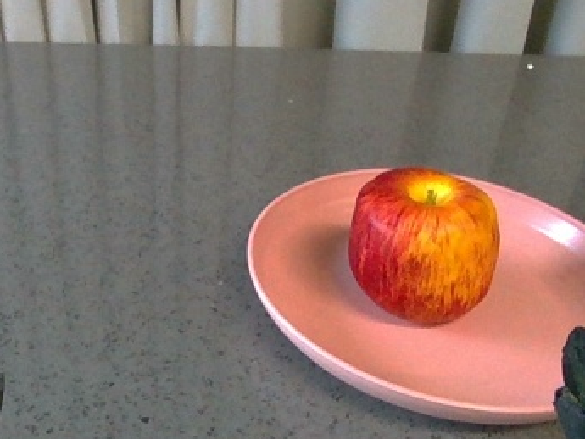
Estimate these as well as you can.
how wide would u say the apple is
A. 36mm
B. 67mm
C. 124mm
B
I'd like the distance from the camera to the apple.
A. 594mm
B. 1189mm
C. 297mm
C
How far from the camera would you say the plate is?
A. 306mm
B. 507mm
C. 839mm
A
